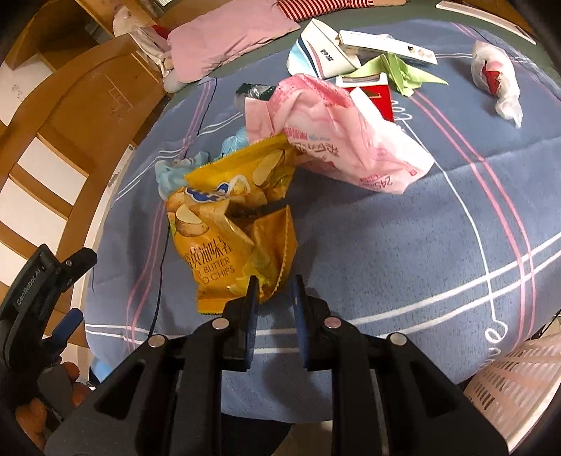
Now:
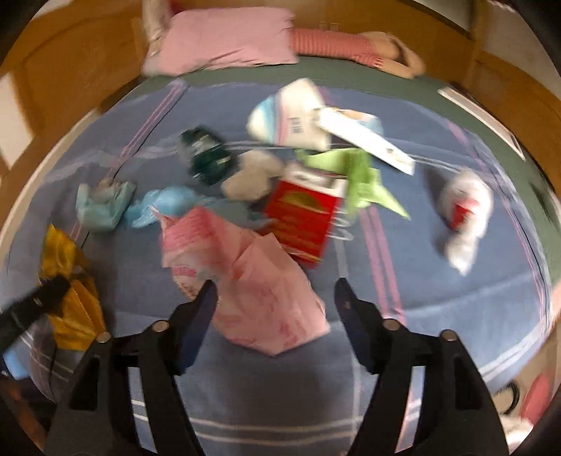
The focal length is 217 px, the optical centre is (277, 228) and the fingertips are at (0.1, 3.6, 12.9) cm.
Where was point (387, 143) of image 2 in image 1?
[407, 43]
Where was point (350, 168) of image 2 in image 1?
[386, 65]
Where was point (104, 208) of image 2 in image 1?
[186, 169]
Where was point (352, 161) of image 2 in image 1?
[385, 59]
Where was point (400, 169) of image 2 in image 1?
[427, 61]
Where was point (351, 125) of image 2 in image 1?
[372, 38]
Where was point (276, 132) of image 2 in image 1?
[314, 66]
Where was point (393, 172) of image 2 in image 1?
[424, 68]
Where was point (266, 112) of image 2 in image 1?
[299, 54]
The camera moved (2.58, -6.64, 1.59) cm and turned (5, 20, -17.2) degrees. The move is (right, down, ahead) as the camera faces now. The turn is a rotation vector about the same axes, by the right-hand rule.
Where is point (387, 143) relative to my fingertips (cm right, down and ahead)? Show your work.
In image 1: (407, 43)
Lens distortion: too large to triangulate
Estimated depth ~ 21.3 cm
Right of the camera ~ 12.7 cm
Down from the camera ~ -9.7 cm
From the fingertips = (right, down, depth) - fingertips = (12.7, -9.7, 21.3) - (0.1, 3.6, 12.9) = (12.6, -13.3, 8.4) cm
If I closed now, would that point be between the fingertips? no
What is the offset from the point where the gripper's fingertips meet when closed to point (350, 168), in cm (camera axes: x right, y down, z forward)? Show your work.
In image 1: (386, 65)
Lens distortion: too large to triangulate
Estimated depth ~ 19.9 cm
Right of the camera ~ 7.2 cm
Down from the camera ~ -5.9 cm
From the fingertips = (right, down, depth) - fingertips = (7.2, -5.9, 19.9) - (0.1, 3.6, 12.9) = (7.1, -9.5, 7.0) cm
If I closed now, would that point be between the fingertips? no
